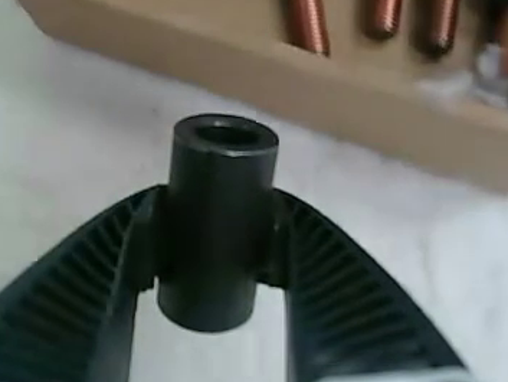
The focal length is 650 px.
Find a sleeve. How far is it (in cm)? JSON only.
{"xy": [222, 165], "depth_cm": 10.9}
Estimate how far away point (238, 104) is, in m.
0.203
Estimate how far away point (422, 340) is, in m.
0.086
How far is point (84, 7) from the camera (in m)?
0.176
